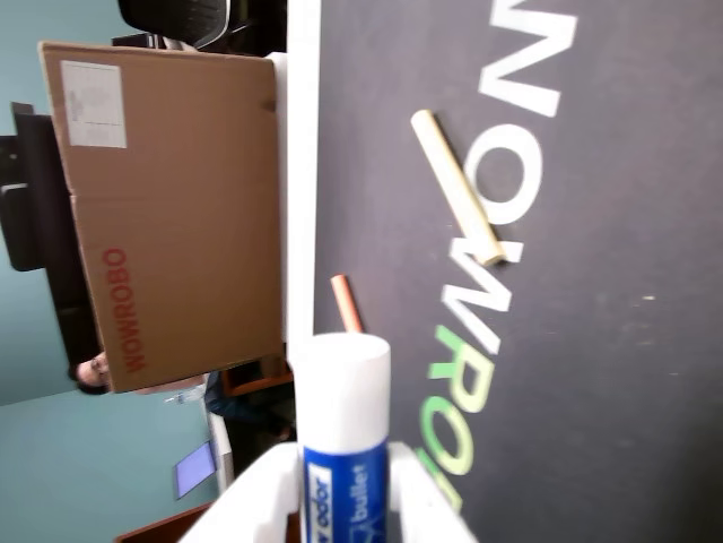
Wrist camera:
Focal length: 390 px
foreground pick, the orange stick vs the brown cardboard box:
The orange stick.
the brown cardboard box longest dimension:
391mm.
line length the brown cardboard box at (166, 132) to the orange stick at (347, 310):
308mm.
